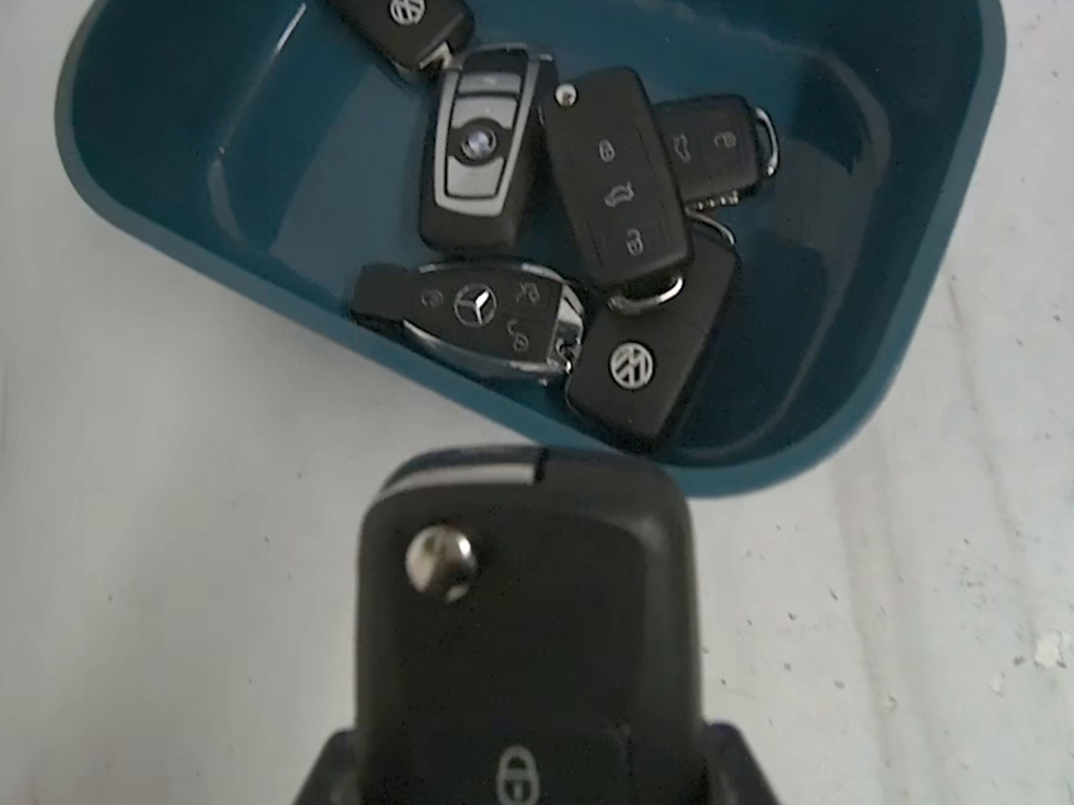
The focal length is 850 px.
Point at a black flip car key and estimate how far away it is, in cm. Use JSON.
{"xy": [530, 662], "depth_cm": 7.4}
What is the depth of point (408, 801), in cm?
7.6
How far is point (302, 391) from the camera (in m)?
0.27
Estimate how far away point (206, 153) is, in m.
0.29
